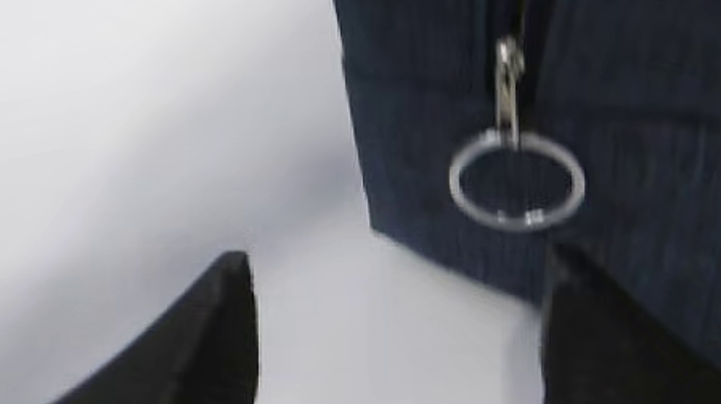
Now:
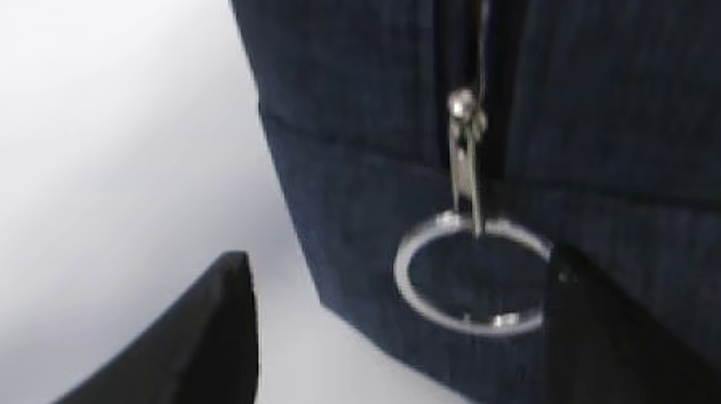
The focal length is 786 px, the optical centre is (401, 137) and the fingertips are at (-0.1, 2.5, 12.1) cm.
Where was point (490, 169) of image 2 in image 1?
[525, 97]
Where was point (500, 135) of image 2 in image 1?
[534, 72]
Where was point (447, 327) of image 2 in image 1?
[486, 225]
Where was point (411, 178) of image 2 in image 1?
[463, 108]
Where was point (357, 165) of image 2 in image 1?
[420, 101]
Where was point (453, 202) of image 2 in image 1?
[496, 124]
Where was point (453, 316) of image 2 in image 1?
[492, 214]
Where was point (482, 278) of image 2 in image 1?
[514, 183]
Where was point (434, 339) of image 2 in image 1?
[470, 242]
